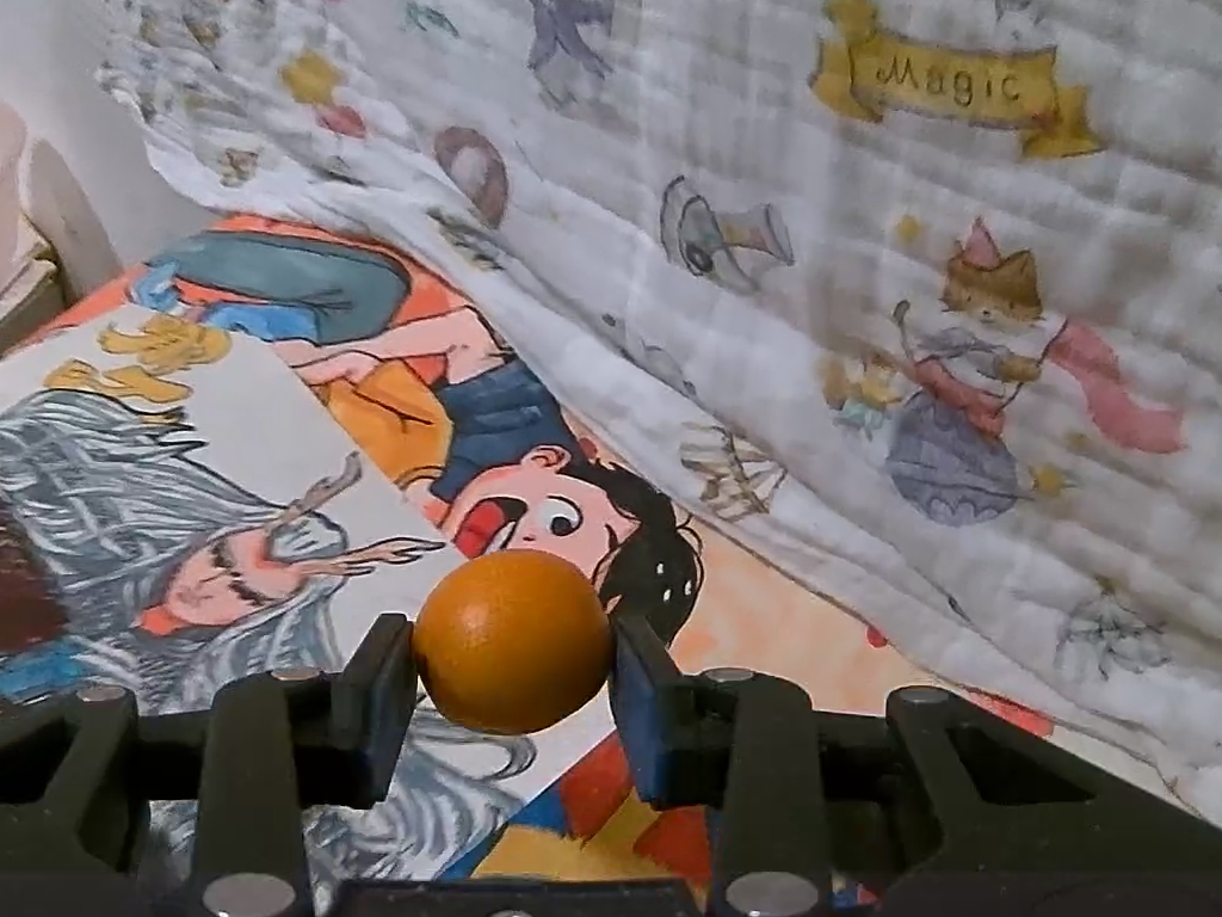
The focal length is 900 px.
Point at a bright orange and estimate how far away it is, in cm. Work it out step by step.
Position in the image: (512, 633)
Edges: (475, 559), (548, 726)
Span in pixels = sqrt((548 - 475)^2 + (726 - 559)^2) = 182 px
True span ≈ 2.9 cm
Depth = focal length * true span / span in pixels = 900 * 2.9 / 182 = 14.3 cm
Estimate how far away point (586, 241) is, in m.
0.28
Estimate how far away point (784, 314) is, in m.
0.24
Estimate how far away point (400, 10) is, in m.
0.31
